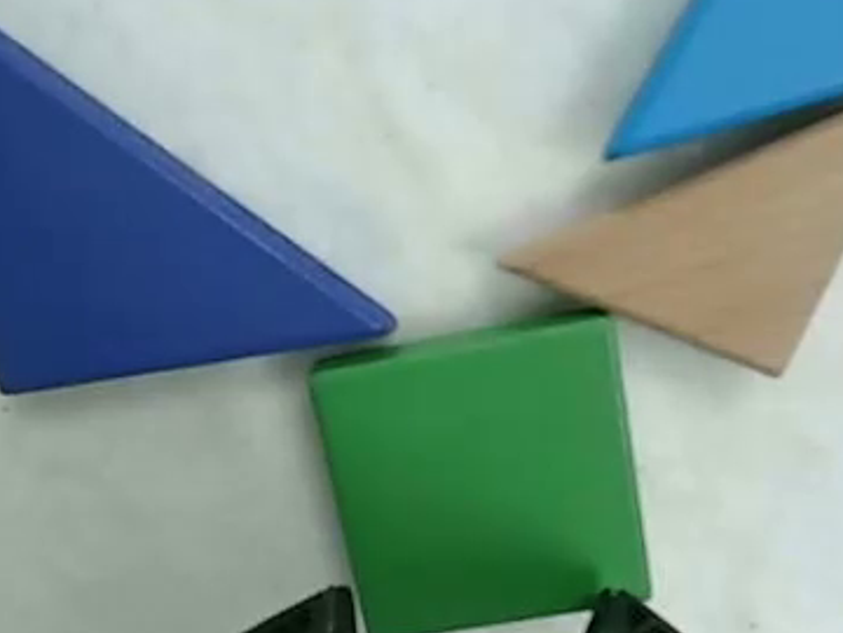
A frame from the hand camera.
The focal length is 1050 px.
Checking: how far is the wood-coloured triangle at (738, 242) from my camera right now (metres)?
approx. 0.113 m
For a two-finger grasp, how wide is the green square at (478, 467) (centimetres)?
approx. 3.5 cm
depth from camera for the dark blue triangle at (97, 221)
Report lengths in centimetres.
approx. 11.7 cm
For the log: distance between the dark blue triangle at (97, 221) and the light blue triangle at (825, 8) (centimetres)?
approx. 7.9 cm
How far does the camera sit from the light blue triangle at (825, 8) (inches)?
approx. 4.1 in
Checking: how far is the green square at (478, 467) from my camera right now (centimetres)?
approx. 12.2 cm
